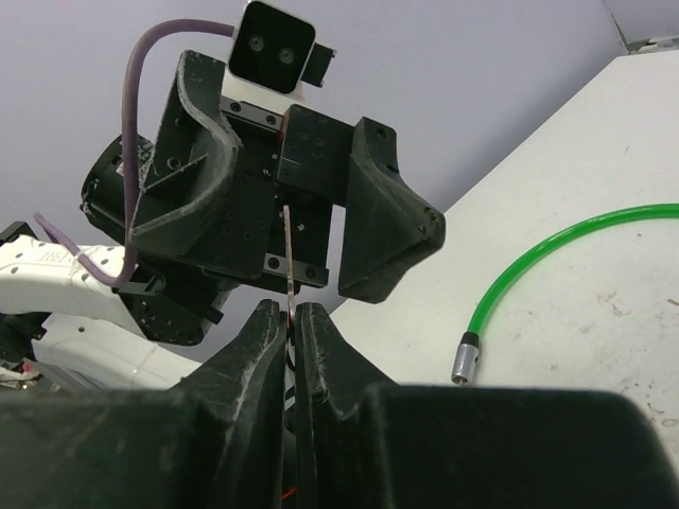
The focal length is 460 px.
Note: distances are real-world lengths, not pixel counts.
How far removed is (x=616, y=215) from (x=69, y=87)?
2.272ft

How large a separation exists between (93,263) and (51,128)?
0.355m

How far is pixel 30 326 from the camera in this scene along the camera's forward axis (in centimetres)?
43.3

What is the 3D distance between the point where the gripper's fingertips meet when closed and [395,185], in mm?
77

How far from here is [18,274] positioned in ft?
1.239

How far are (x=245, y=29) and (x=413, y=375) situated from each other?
42.3cm

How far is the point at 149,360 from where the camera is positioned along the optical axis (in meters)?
0.466

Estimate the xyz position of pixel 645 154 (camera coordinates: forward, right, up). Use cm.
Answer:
(56.6, 35.7, 11.8)

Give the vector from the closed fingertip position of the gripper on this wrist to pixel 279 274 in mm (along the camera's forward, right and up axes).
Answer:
(71, -13, 9)

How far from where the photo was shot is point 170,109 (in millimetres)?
205

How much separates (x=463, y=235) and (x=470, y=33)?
322mm

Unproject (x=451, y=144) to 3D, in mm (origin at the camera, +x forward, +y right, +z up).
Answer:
(782, 184, 183)

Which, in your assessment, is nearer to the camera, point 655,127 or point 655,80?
point 655,127

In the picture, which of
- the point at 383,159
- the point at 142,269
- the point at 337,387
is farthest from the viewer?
the point at 142,269

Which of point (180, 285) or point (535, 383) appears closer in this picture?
point (180, 285)

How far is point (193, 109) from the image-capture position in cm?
17.8

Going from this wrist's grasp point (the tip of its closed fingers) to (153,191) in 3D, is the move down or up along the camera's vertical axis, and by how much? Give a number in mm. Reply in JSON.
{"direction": "up", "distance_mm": 44}

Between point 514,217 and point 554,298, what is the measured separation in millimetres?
172

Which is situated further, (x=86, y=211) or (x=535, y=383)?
(x=535, y=383)

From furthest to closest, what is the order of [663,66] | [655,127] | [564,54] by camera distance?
[564,54] → [663,66] → [655,127]

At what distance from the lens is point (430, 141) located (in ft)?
2.531

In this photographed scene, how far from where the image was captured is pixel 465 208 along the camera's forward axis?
738 mm

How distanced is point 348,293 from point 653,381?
29.7cm

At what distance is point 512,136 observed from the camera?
805mm

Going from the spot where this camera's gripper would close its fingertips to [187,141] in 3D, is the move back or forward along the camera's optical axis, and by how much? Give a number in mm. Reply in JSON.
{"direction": "forward", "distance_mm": 55}

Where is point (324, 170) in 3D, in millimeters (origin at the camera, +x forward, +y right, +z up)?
(243, -9, 44)

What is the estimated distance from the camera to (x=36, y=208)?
0.627 metres
